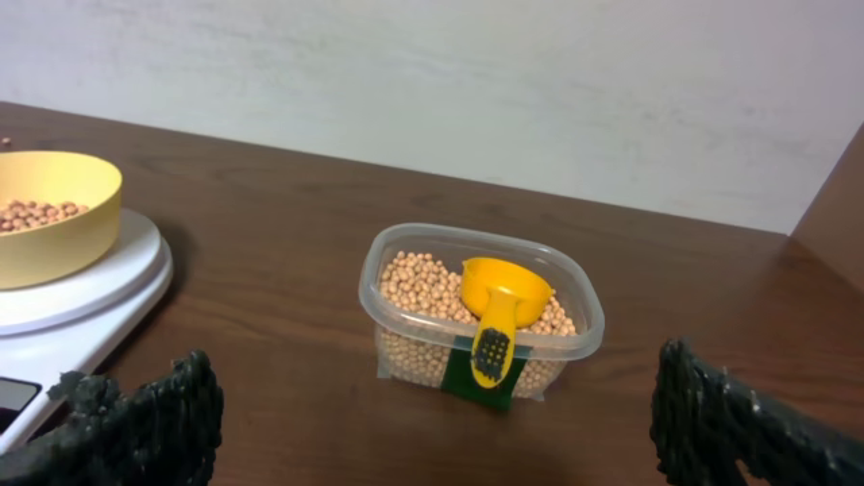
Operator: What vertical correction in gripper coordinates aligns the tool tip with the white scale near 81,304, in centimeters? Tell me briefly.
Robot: Move 7.5 cm down.
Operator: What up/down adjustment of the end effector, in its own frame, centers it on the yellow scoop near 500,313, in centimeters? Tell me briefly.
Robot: Move 8.2 cm down.
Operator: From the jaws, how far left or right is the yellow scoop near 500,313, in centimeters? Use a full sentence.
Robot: Compared with the fingertips, the yellow scoop near 500,313 sits off to the side by 4.3 cm to the right.
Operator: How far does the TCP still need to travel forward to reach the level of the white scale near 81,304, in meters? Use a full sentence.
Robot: The gripper's remaining advance to be level with the white scale near 81,304 is 0.153 m.
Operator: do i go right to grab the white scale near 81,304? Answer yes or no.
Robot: No
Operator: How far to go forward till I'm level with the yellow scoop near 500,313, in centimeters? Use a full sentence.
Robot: Along the tool axis, the yellow scoop near 500,313 sits beyond the tool tip by 15.5 cm.
